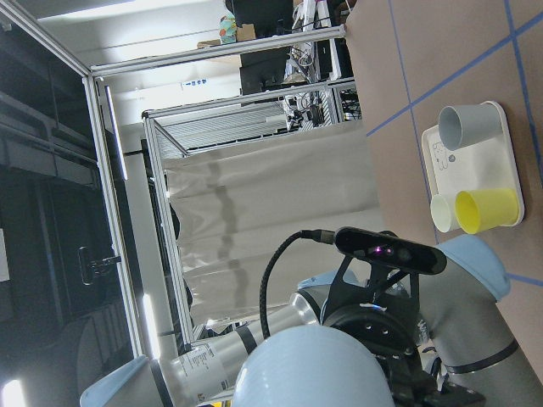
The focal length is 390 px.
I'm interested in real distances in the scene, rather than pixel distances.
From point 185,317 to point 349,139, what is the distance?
1196 millimetres

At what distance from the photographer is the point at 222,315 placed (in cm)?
195.7

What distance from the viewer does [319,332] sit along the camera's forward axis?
234 millimetres

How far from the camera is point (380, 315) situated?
308 millimetres

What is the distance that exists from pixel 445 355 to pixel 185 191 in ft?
5.467

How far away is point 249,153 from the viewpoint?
76.61 inches

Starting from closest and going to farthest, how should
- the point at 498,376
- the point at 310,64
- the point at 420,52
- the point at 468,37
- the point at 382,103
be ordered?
1. the point at 498,376
2. the point at 468,37
3. the point at 420,52
4. the point at 382,103
5. the point at 310,64

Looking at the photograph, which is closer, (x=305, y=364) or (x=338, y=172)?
(x=305, y=364)

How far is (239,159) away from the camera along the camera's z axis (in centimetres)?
194.4

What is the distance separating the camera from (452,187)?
0.869 m

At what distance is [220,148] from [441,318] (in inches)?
65.15

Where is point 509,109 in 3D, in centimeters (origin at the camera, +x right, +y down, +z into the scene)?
(38.9, -15.2, 64.2)

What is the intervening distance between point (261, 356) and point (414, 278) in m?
0.162

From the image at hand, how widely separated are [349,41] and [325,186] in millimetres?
756

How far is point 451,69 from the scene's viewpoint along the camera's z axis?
0.787 metres

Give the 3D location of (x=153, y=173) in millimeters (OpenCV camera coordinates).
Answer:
(-593, -145, 1964)

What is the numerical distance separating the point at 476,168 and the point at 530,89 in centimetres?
20.2

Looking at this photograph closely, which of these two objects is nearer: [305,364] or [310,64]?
[305,364]

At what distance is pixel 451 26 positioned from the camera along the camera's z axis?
75.6 centimetres

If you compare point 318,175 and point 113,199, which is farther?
point 318,175

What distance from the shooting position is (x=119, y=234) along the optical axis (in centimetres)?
133.6

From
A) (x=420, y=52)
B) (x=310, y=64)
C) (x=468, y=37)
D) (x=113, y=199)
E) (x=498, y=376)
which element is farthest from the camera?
(x=310, y=64)

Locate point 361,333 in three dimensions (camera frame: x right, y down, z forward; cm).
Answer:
(6.9, 10.3, 30.7)
